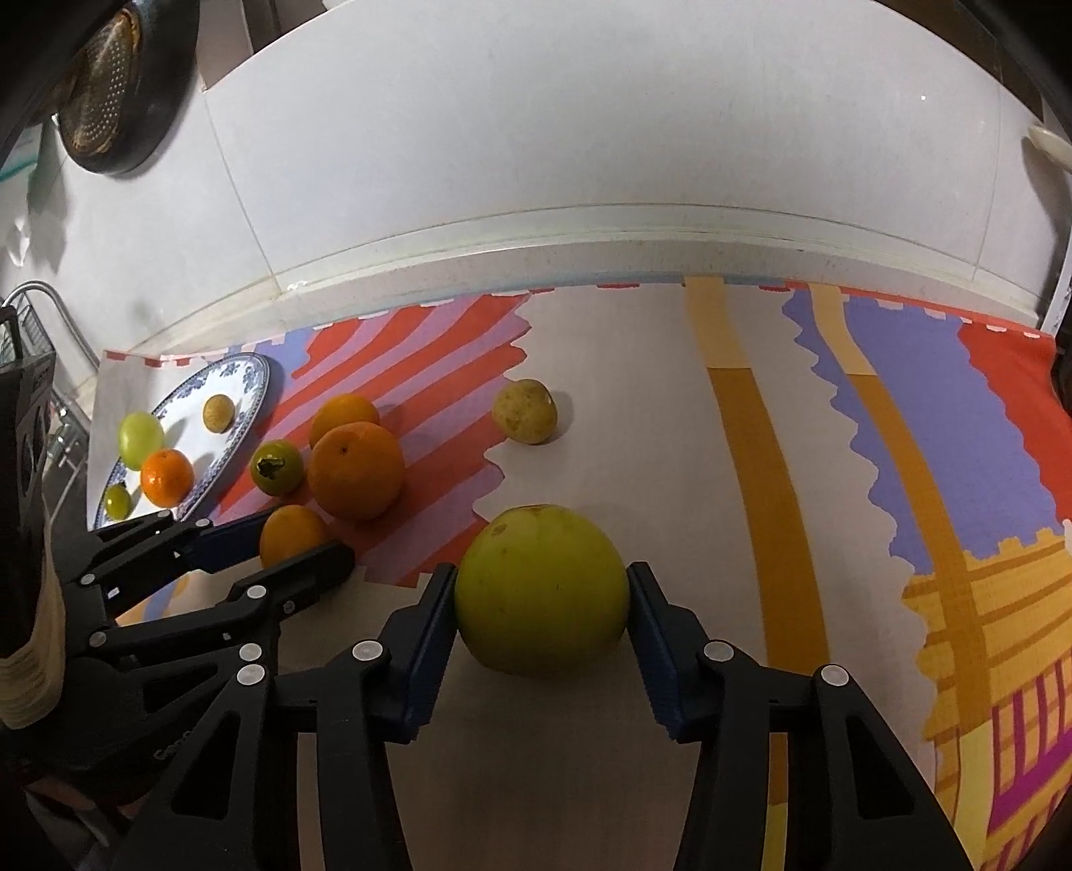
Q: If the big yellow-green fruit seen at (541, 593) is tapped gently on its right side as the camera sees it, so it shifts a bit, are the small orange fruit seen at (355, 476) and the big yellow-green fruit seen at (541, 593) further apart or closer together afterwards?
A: closer together
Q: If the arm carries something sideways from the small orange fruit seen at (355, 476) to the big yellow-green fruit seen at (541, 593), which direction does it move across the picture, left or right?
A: right
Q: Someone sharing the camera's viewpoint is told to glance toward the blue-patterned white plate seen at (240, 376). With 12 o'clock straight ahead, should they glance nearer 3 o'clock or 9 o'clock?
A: 9 o'clock
